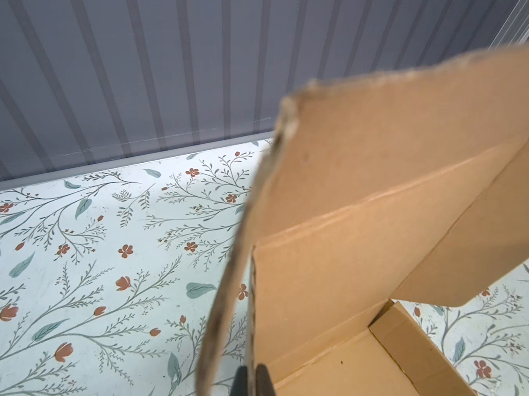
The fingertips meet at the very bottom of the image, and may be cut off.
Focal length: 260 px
* **the box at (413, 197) L/R of the fingertips:** right
* **Vertical direction from the gripper axis to the box in wrist view:** up
* **the box z-depth:** 0.098 metres
